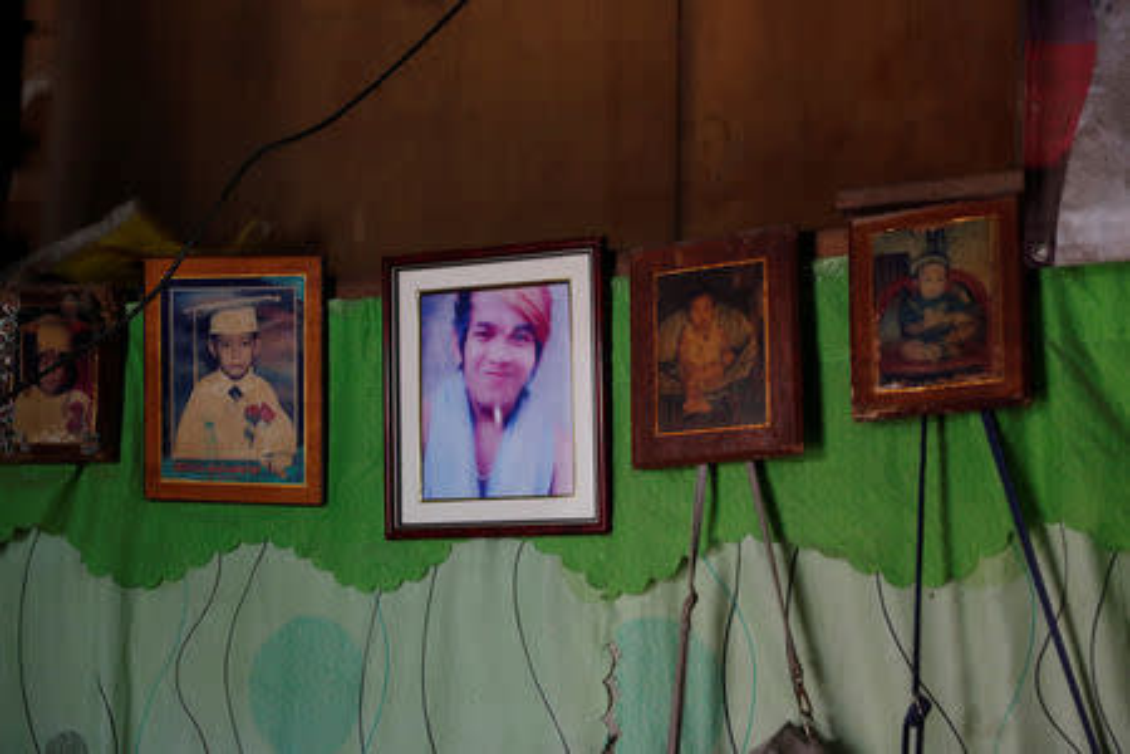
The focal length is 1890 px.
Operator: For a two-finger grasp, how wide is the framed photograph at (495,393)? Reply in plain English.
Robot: Just about 29 cm.
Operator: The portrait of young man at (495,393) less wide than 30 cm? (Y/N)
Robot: Y
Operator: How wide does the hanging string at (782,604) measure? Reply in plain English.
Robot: The hanging string at (782,604): about 1 cm.
